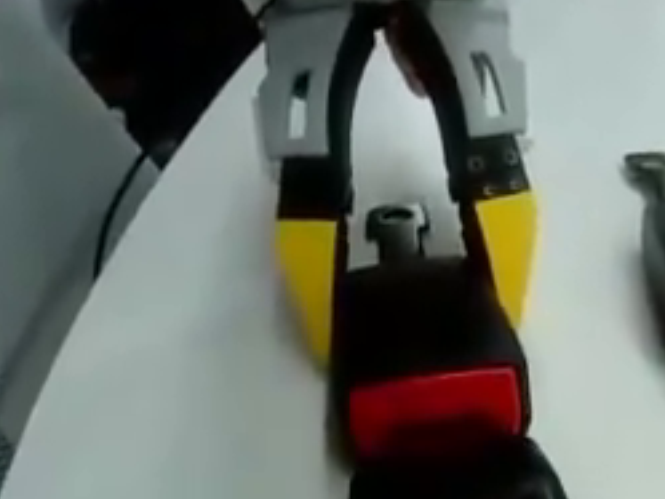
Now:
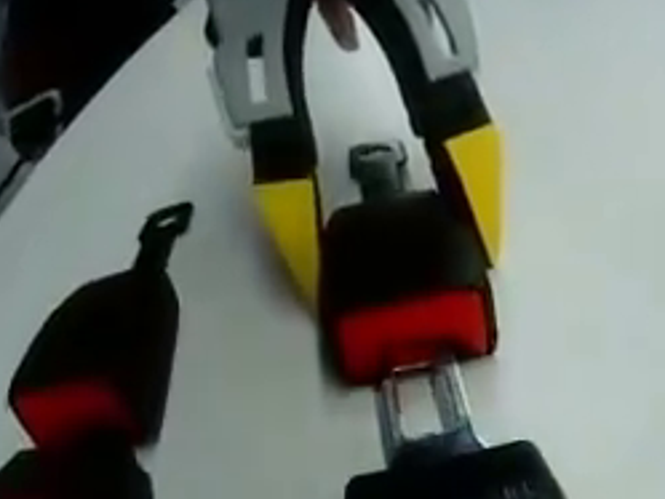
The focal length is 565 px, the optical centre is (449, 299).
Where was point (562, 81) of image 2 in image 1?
out of view
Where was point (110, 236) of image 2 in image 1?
hidden
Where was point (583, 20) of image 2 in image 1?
out of view
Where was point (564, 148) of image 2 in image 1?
out of view
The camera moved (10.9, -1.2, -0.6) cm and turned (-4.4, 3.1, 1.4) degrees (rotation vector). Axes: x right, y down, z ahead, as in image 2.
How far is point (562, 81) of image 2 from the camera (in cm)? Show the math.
Same point in image 1: out of view, so can't triangulate
Estimated depth ≈ 34.6 cm
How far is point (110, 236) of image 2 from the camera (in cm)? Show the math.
Same point in image 1: hidden, so can't triangulate
Estimated depth ≈ 27.4 cm
